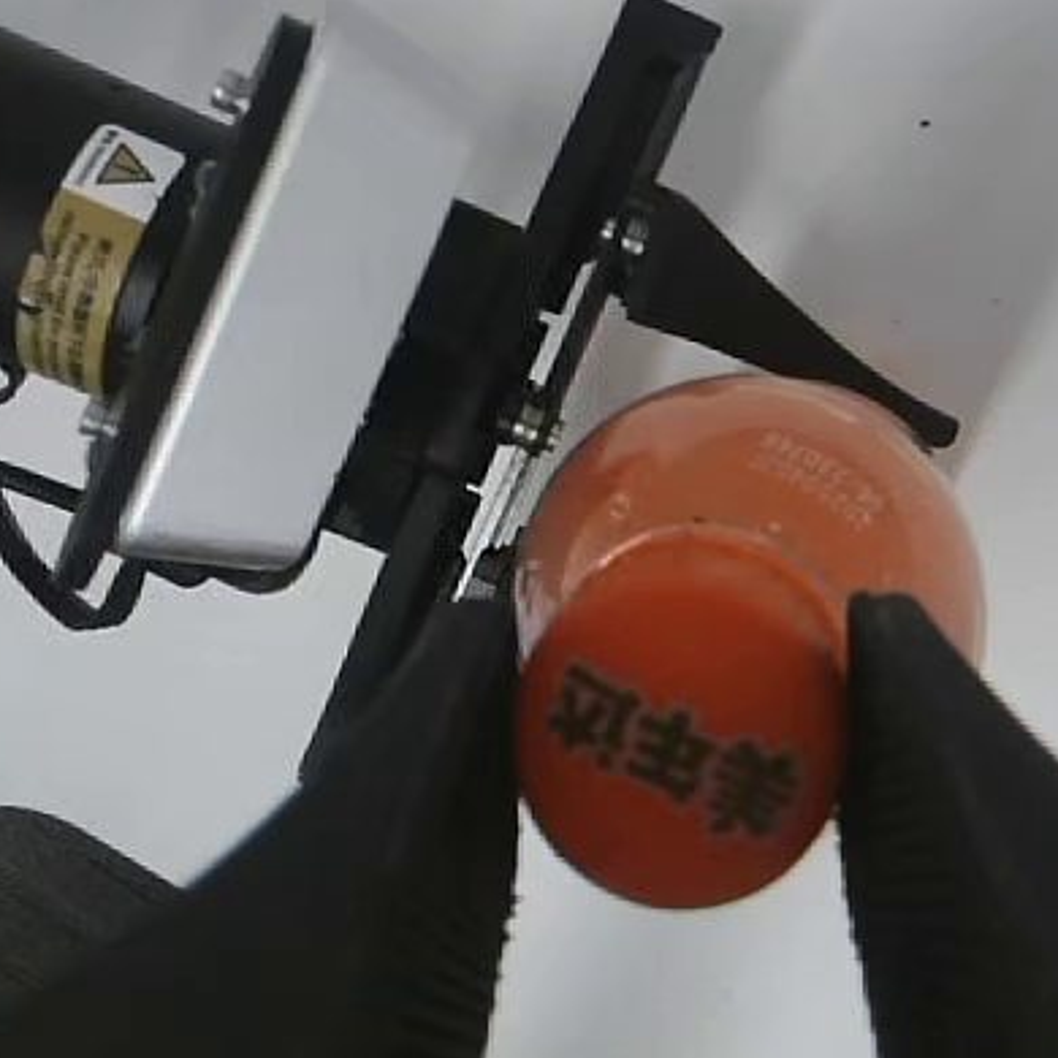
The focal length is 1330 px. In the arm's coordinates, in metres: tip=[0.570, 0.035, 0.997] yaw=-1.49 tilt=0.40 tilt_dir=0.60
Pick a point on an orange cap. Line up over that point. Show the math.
Orange cap: at (682, 747)
Where the gripper would land: (688, 701)
Offset right in the image ≈ 0.001 m
Offset up in the image ≈ 0.000 m
Image right, in the arm's axes = (cos(yaw), sin(yaw)) = (cos(-1.49), sin(-1.49)) = (0.081, -0.997)
Image up, in the arm's axes = (-sin(yaw), cos(yaw)) = (0.997, 0.081)
Move = offset right · image right + offset up · image up = 0.001 · (0.081, -0.997) + 0.000 · (0.997, 0.081) = (0.000, -0.001) m
Goal = tip + move = (0.570, 0.035) + (0.000, -0.001) = (0.570, 0.034) m
Distance to move = √(0.000² + (-0.001)²) = 0.001 m
Lined up before the move (within 0.02 m)? 0.001 < 0.02, so yes
